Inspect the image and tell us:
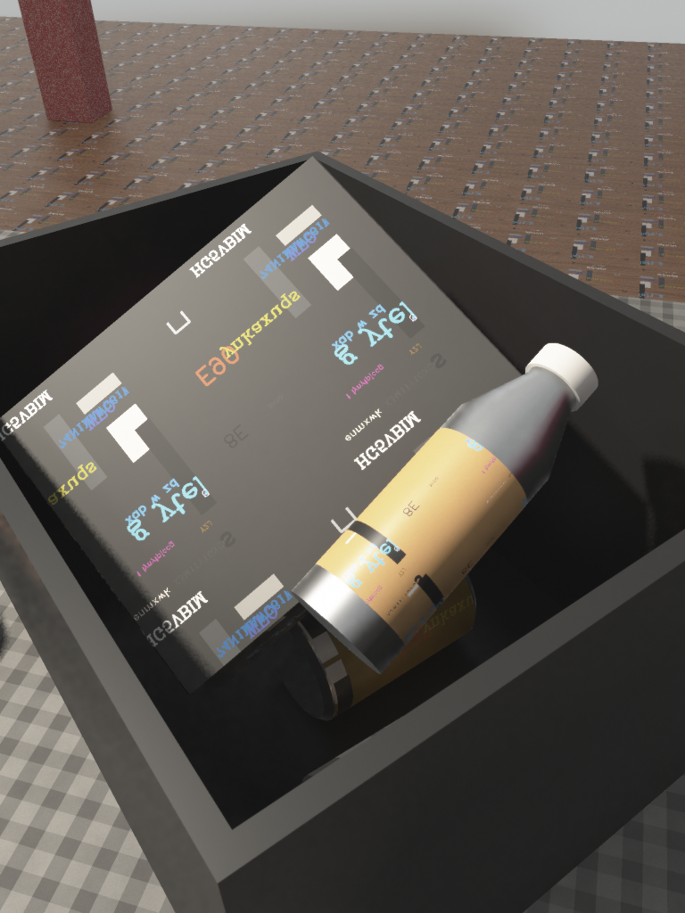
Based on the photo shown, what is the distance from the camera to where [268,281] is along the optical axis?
422mm

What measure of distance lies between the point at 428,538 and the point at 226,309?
16.8 centimetres

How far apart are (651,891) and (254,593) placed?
0.245m

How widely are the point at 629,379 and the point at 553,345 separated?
7.2 cm

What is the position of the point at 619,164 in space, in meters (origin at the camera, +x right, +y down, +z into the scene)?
(0.948, -1.000, 2.868)

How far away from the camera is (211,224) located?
559mm

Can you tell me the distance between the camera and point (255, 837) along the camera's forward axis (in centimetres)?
21.4

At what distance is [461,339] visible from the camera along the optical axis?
0.403m

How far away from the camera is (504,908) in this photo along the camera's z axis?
1.248 feet

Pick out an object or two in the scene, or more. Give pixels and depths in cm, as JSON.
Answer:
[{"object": "bottle", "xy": [445, 509], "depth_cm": 33.4}]

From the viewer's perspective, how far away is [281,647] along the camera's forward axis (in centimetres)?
47.4

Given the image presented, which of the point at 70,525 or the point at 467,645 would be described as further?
the point at 467,645

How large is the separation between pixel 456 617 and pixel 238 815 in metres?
0.160

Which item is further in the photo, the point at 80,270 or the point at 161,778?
the point at 80,270

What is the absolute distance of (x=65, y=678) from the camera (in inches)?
15.56

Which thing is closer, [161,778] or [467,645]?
[161,778]

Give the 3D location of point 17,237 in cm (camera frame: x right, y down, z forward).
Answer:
(-19.2, -12.9, 49.5)

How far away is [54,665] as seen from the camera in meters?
0.430
